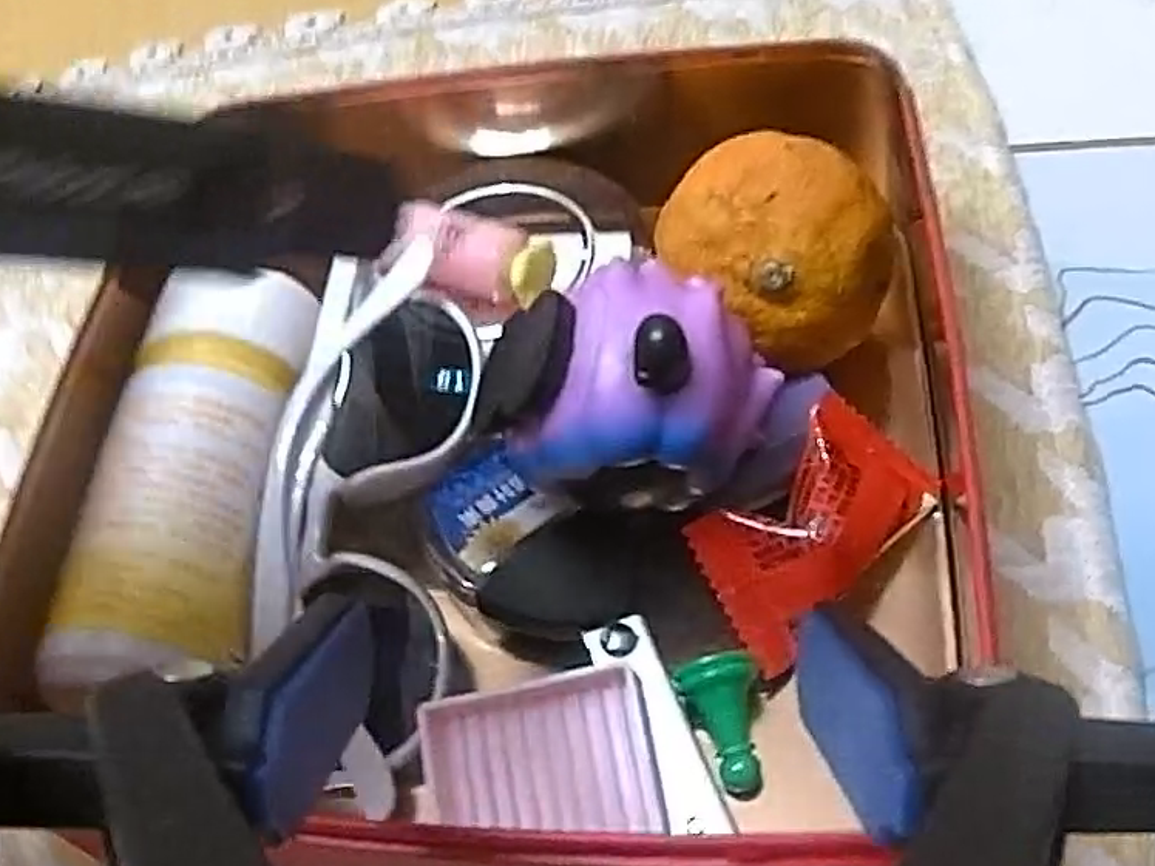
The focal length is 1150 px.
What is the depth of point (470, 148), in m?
0.293
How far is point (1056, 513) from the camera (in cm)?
23.8
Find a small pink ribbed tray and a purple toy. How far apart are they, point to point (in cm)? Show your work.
Small pink ribbed tray: pixel (548, 755), depth ≈ 20.7 cm
Purple toy: pixel (652, 412), depth ≈ 19.9 cm
Offset across the image ≈ 6.8 cm
Depth offset = 20.7 − 19.9 = 0.8 cm
Total distance = √(offset across the image² + depth offset²) = √(6.8² + 0.8²) = 6.8 cm
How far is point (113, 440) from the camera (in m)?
0.232
